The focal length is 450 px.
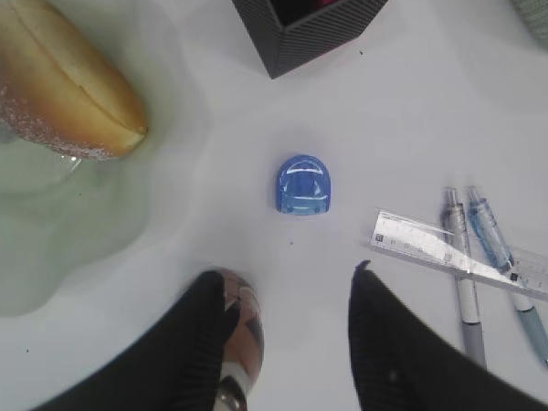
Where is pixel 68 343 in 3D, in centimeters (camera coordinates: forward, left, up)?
(30.6, 13.5, -9.1)

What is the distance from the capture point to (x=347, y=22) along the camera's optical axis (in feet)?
0.808

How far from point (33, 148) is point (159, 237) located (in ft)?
0.326

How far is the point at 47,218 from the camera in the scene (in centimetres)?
30.0

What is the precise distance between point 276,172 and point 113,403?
9.83 inches

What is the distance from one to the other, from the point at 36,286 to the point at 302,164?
0.192 m

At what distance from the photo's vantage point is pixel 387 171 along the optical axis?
1.032 feet

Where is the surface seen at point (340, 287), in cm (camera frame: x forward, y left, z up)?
(31.7, -4.6, -5.7)

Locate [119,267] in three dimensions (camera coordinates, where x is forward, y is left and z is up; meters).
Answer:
(0.305, 0.103, -0.041)

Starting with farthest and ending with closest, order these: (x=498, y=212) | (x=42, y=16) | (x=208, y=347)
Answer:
(x=498, y=212), (x=42, y=16), (x=208, y=347)

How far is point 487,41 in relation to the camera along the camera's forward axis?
315 mm

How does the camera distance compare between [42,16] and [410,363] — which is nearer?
[410,363]

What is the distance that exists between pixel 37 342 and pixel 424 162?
0.288 meters

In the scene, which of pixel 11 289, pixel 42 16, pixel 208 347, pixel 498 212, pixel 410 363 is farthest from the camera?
pixel 498 212

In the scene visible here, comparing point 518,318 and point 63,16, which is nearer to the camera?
point 63,16

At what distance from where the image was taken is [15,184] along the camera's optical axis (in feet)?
0.972

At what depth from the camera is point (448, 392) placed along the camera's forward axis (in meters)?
0.069

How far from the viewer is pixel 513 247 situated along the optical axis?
1.060 ft

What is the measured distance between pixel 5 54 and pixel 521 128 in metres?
0.329

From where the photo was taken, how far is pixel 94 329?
307 mm

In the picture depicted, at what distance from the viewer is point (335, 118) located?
31.0cm

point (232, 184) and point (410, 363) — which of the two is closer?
point (410, 363)

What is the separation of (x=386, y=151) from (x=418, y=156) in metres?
0.023
